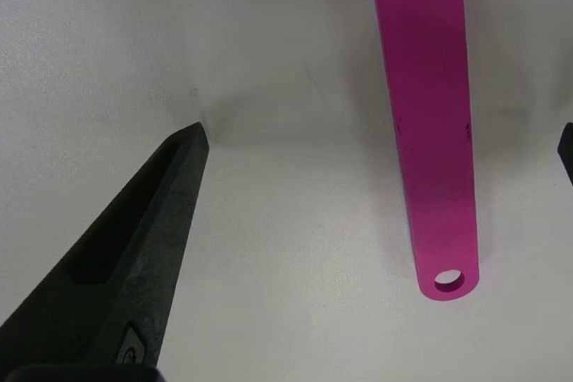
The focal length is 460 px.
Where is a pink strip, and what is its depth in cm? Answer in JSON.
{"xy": [431, 119], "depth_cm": 11.6}
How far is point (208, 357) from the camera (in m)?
0.171
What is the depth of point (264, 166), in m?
0.132
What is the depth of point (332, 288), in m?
0.157
